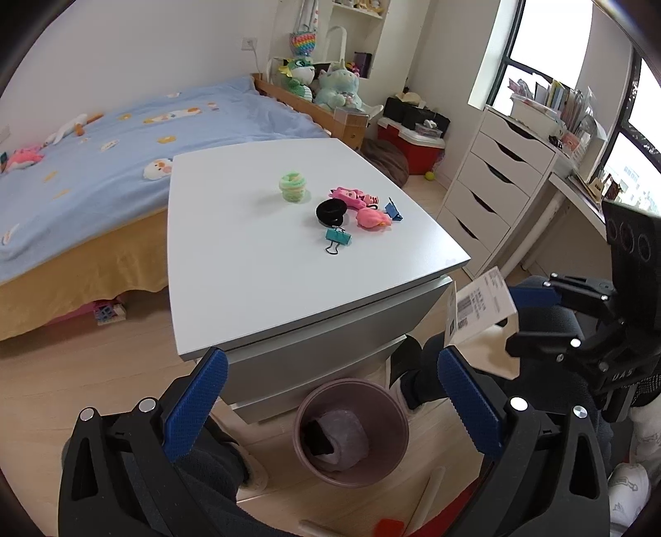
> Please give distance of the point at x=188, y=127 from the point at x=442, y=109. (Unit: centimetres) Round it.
160 cm
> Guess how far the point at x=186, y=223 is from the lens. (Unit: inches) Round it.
10 in
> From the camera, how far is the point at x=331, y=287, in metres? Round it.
0.23 m
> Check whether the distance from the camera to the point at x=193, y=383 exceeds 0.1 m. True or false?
false
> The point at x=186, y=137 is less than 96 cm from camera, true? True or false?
true
